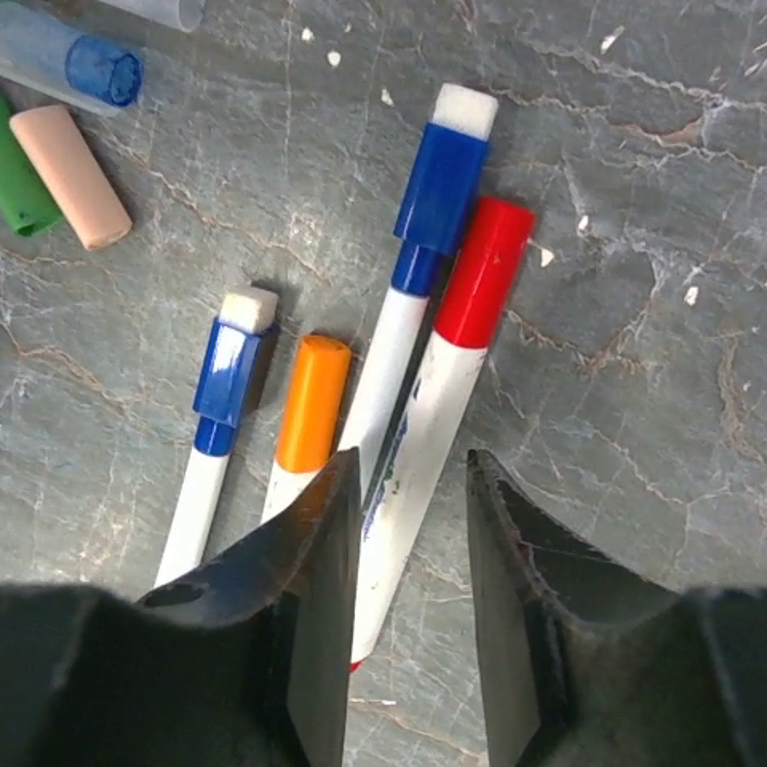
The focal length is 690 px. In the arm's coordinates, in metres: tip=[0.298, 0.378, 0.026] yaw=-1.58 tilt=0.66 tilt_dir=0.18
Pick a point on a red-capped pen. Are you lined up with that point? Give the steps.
Red-capped pen: at (437, 400)
Where the gripper would land, going straight down: (419, 451)
Gap right in the image ≈ 0.004 m
Gap up in the image ≈ 0.013 m
Image right, in the arm's axes = (cos(yaw), sin(yaw)) = (cos(-1.58), sin(-1.58)) = (-0.009, -1.000)
Image up, in the arm's axes = (-sin(yaw), cos(yaw)) = (1.000, -0.009)
Move = gap right × image right + gap up × image up = 0.004 × (-0.009, -1.000) + 0.013 × (1.000, -0.009) = (0.013, -0.004) m
Target = tip + move = (0.298, 0.378) + (0.013, -0.004) = (0.311, 0.374) m
Distance to move = √(0.013² + (-0.004)²) = 0.014 m
Lined up (within 0.02 m)? 0.014 < 0.02, so yes
